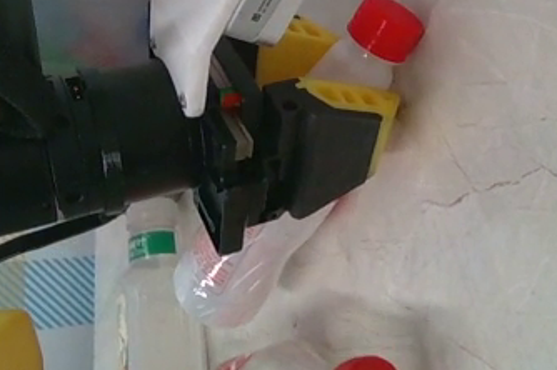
Query: To line the green label located at (150, 244) up horizontally with the held bottle located at (250, 269) in the image, which way should it not slide, right or left? Return JSON.
Result: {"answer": "left"}
Query: In this frame rotated by 180 degrees, is the held bottle located at (250, 269) to the left or right of the green label located at (150, 244)? Return JSON.
Result: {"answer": "left"}
